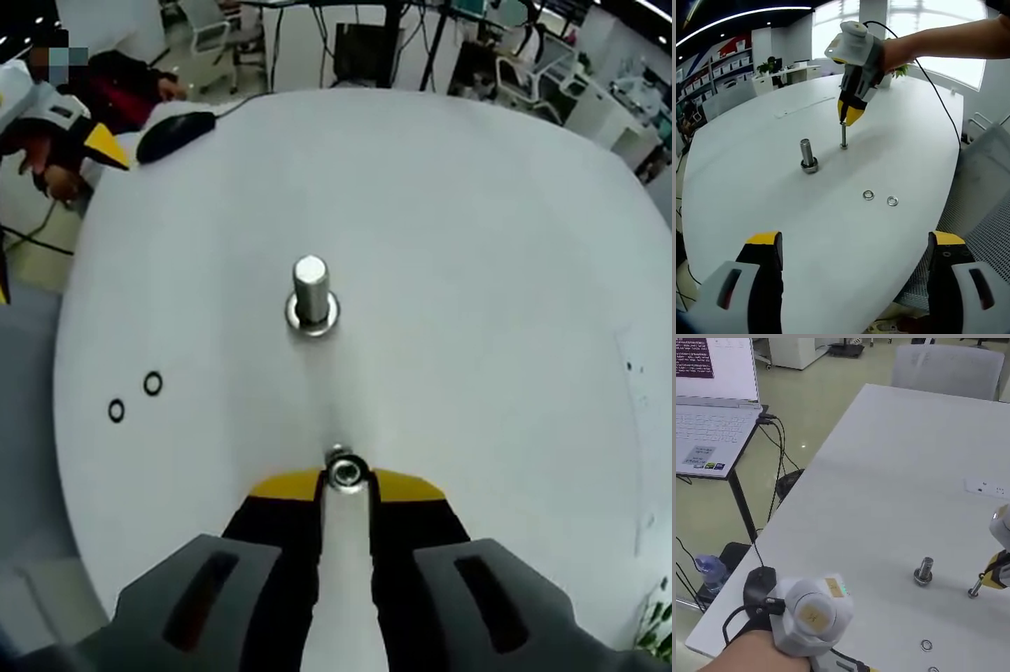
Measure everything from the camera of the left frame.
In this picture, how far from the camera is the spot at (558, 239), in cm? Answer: Close to 25.5 cm.
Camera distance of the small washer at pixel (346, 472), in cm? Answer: It's roughly 11.6 cm from the lens.
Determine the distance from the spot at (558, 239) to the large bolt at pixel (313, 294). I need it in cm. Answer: approx 29.6 cm
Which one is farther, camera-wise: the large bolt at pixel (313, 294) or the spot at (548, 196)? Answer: The more distant is the spot at (548, 196).
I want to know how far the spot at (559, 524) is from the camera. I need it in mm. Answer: Roughly 160 mm.
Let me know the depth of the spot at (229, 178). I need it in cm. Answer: 25.2 cm.
